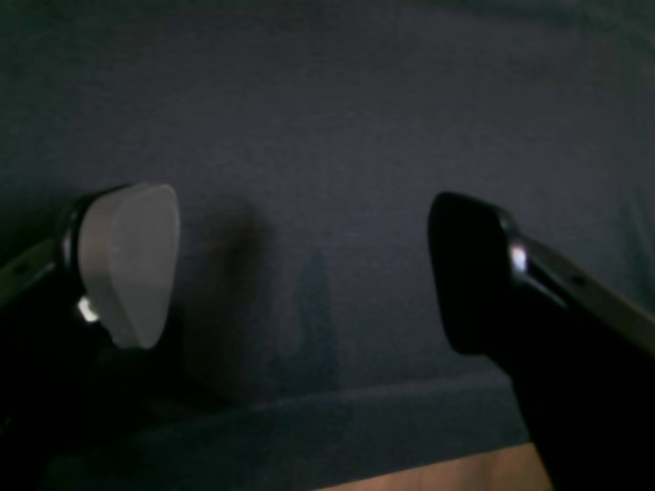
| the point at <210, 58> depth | 166 mm |
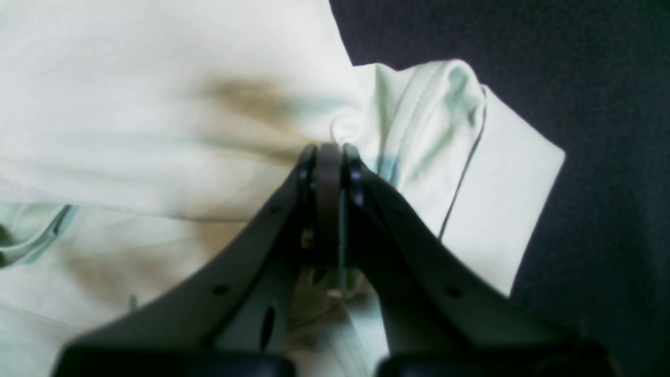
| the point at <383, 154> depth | 111 mm |
